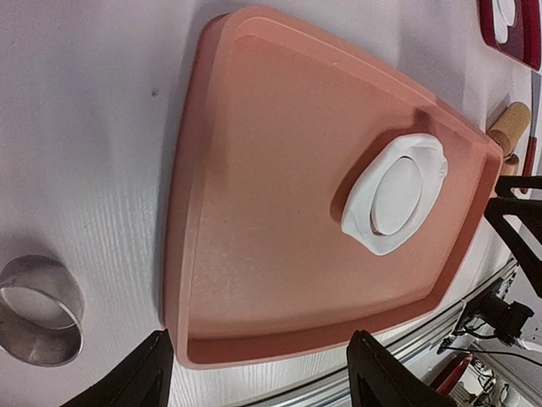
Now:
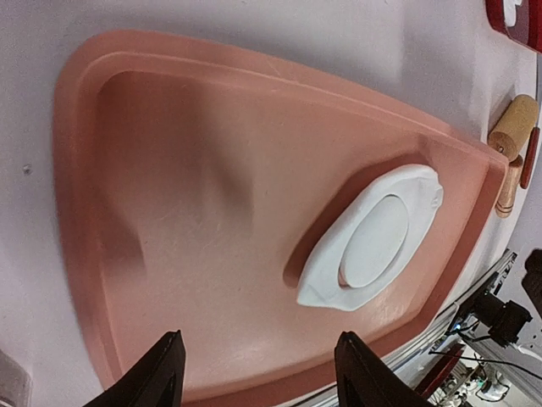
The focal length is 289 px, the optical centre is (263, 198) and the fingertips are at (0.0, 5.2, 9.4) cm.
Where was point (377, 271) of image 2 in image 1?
[398, 223]
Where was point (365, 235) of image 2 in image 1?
[389, 184]
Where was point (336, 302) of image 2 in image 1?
[368, 240]
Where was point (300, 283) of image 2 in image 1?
[345, 211]
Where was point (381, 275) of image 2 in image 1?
[402, 229]
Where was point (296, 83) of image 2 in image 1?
[353, 57]
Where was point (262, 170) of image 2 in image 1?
[320, 118]
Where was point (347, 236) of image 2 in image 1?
[377, 181]
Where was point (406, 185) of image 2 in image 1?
[418, 151]
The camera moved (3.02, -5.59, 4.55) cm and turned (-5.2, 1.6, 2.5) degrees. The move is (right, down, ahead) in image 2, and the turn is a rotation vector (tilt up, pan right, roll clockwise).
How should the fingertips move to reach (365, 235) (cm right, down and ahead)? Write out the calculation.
Match in image 1: (389, 184)
Lens distortion: small
Without the rotation = (389, 184) rotated by (5.2, -1.6, -2.5) degrees = (379, 153)
Shift in y = 153 − 235 = -82 px
Pixels from centre = 153 − 198 = -45 px
Depth = (focal length × move down − pixels from centre × move ahead) / shift = (289 × (-5.59) − (-45) × 4.55) / (-82) = (-1615.51 − (-204.75)) / (-82) = -1410.76 / (-82) = 17.2 cm
Right of the camera ≈ 6.4 cm
Down from the camera ≈ 2.3 cm
From the fingertips = (right, down, depth) − fingertips = (6.4, 2.3, 17.2) − (0.0, 5.2, 9.4) = (6.4, -2.9, 7.8) cm
Is that point where the fingertips would close? no
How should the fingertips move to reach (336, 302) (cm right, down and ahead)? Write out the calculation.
Match in image 1: (368, 240)
Lens distortion: small
Without the rotation = (368, 240) rotated by (5.2, -1.6, -2.5) degrees = (359, 209)
Shift in y = 209 − 302 = -93 px
Pixels from centre = 209 − 198 = 11 px
Depth = (focal length × move down − pixels from centre × move ahead) / shift = (289 × (-5.59) − 11 × 4.55) / (-93) = (-1615.51 − 50.05) / (-93) = -1665.56 / (-93) = 17.9 cm
Right of the camera ≈ 4.9 cm
Down from the camera ≈ 6.9 cm
From the fingertips = (right, down, depth) − fingertips = (4.9, 6.9, 17.9) − (0.0, 5.2, 9.4) = (4.9, 1.7, 8.5) cm
Is that point where the fingertips would close? no
